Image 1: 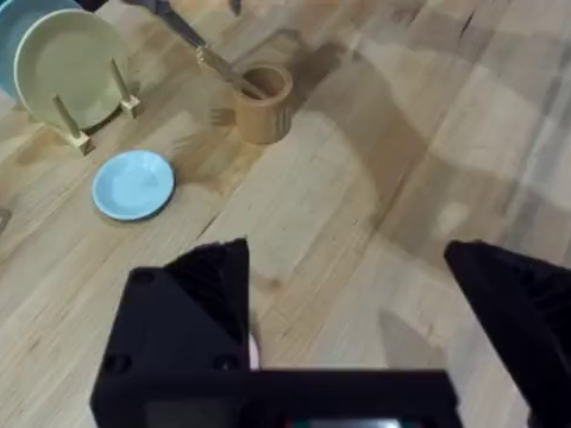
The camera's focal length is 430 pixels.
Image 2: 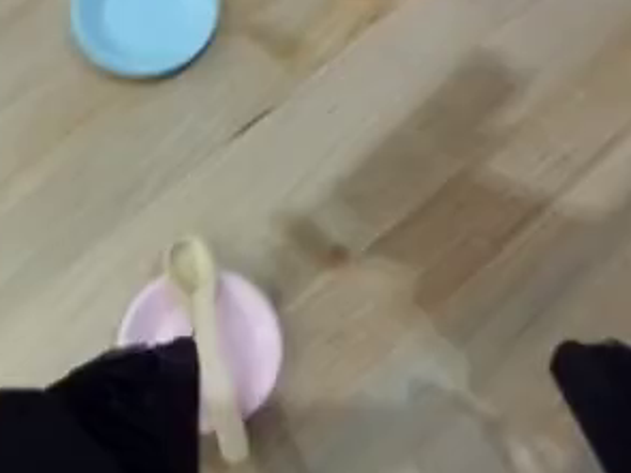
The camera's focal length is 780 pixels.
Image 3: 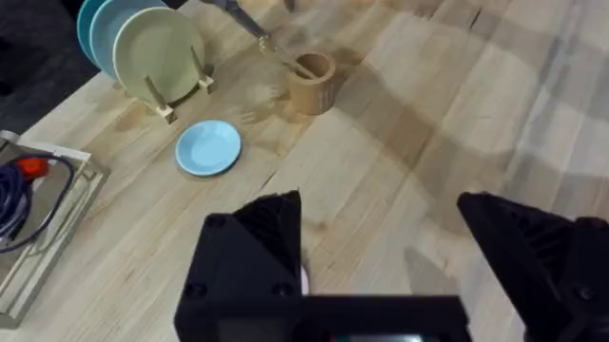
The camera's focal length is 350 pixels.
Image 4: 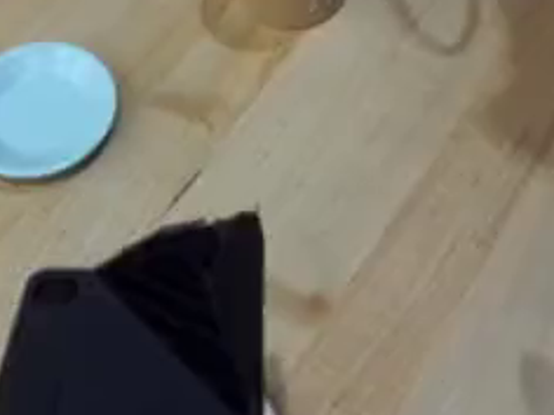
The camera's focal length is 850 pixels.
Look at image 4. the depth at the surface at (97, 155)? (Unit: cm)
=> 41.8
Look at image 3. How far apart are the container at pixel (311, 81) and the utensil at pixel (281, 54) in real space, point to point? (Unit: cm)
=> 5.7
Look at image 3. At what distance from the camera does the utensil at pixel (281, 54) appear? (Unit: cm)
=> 43.1
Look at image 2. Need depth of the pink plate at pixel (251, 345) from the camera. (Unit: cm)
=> 37.6
